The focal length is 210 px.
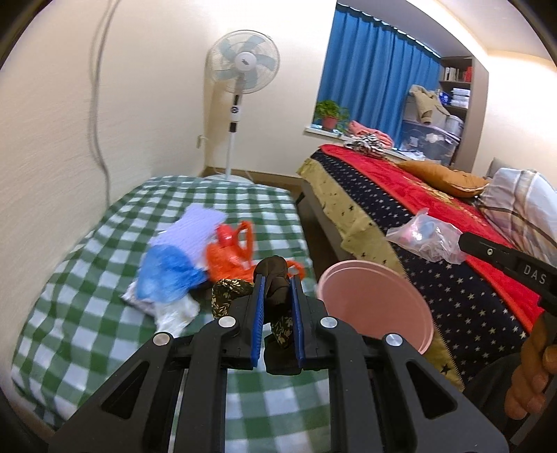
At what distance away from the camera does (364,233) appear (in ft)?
1.989

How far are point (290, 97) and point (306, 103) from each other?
13.9 centimetres

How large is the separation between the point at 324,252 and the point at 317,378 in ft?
3.014

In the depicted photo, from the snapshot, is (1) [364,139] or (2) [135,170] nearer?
(2) [135,170]

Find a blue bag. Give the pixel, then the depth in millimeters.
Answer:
(167,279), 216 millimeters

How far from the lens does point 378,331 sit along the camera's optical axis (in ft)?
1.452

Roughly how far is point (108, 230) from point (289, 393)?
42.3 centimetres

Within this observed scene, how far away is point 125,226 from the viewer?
37.1 cm

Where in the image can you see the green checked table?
(87,314)

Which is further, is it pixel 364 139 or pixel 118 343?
pixel 364 139

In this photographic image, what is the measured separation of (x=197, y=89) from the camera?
3.123 ft

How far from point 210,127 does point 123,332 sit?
5.176 feet

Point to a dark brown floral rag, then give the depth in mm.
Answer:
(275, 279), 124 mm

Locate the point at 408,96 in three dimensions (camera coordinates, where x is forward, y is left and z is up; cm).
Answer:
(186.4, -155.5, 156.9)

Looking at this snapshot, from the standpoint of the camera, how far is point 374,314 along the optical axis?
1.501 feet

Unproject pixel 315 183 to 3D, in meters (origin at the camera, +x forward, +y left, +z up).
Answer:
(1.086, -0.195, 0.228)

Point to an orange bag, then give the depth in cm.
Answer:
(237, 254), 30.3 cm

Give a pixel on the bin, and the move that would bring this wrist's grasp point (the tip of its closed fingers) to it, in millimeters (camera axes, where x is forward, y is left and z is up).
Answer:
(374, 307), offset (326, -233, -157)

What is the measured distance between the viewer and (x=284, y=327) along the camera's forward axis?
0.107m

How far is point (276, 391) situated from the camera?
0.185 metres

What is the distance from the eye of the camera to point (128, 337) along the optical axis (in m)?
0.194

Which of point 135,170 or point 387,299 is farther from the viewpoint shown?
point 135,170
